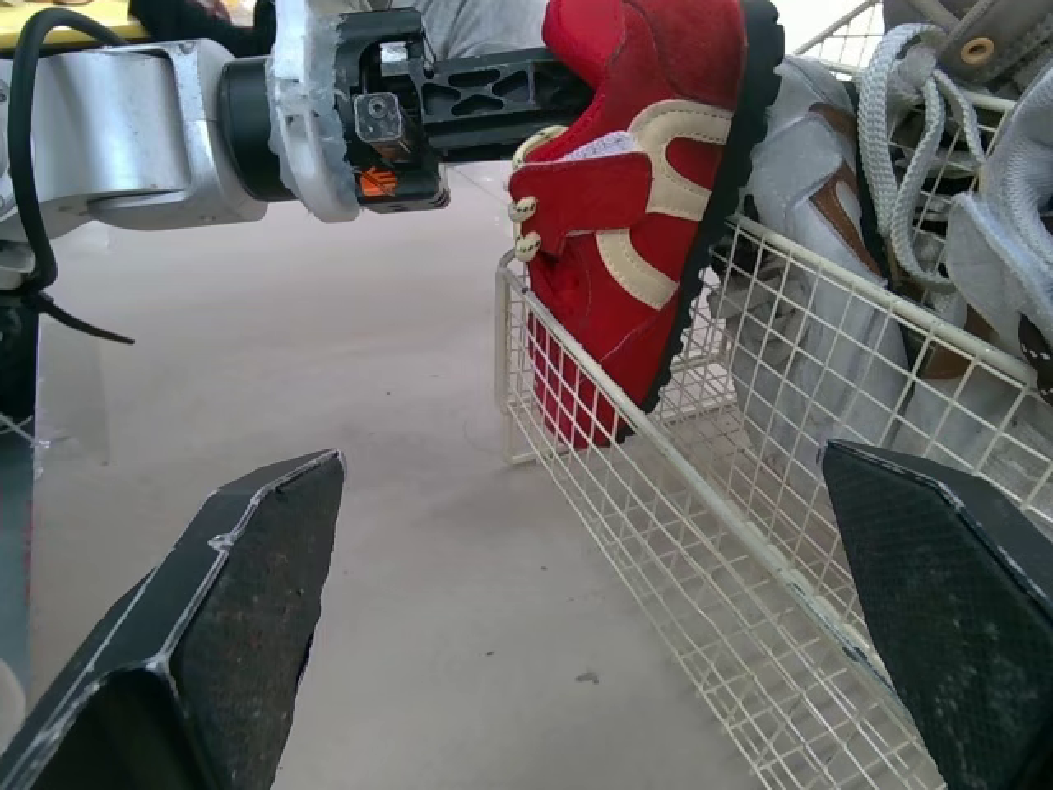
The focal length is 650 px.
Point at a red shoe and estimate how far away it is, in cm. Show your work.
Position in the image: (627, 193)
Edges: (516, 164), (733, 211)
Size in the image = sqrt((733 - 516)^2 + (211 - 164)^2) = 222 px
True size: about 6.9 cm
Depth = focal length * true size / size in the image = 650 * 6.9 / 222 = 20.2 cm
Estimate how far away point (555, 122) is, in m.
0.210
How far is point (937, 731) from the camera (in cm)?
7.3
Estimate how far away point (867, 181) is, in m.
0.206
